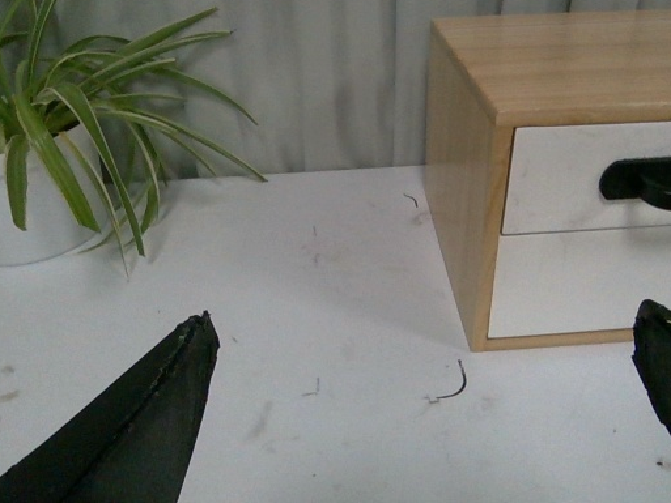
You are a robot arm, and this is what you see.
* **remaining stroke from fingertips to the potted plant at (22, 170):** 10.7 in
* **the potted plant at (22, 170) left or right of hand:** left
